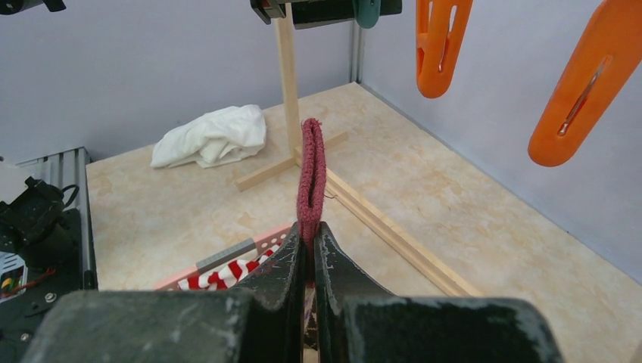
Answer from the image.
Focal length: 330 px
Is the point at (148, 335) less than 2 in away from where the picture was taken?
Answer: Yep
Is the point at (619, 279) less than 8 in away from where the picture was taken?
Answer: Nope
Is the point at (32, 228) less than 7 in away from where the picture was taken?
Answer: Nope
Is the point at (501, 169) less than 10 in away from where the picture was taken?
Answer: Nope
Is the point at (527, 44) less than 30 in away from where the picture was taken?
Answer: Yep
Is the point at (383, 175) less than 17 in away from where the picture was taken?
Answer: Nope
